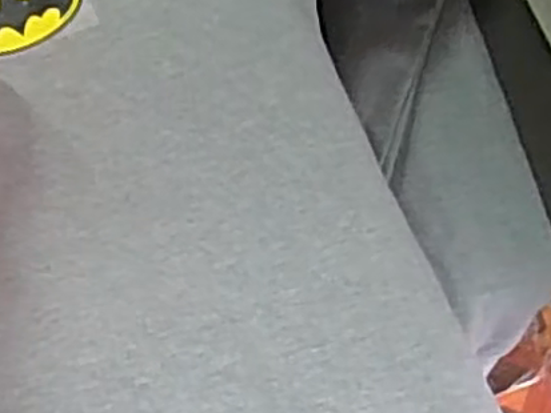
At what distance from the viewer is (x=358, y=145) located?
44.5 cm

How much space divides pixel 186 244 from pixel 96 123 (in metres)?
0.080

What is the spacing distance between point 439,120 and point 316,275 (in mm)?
166

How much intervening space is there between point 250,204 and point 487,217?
0.556ft

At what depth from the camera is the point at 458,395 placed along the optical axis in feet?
1.348

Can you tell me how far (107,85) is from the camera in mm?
442

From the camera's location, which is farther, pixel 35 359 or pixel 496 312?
pixel 496 312

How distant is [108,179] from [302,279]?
0.361 feet

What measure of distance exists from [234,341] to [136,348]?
0.156 ft

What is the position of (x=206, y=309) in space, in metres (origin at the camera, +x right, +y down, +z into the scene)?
(-0.034, 0.051, 0.412)

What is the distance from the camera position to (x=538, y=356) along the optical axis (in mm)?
1260

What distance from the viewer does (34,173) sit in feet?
1.397

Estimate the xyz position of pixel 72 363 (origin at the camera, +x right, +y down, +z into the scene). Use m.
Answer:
(-0.098, 0.076, 0.400)

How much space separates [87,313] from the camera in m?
0.406

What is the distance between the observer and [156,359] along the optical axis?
1.324 feet

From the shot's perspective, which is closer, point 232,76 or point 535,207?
point 232,76

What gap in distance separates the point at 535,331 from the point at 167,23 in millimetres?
973

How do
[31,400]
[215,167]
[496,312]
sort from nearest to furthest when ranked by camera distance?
1. [31,400]
2. [215,167]
3. [496,312]

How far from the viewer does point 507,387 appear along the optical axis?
1.250 m

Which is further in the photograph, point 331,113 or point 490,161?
point 490,161

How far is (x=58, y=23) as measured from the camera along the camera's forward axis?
0.450 meters

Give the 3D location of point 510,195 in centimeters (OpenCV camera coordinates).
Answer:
(14.2, -0.6, 52.9)

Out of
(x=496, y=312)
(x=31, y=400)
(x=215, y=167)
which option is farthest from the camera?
(x=496, y=312)
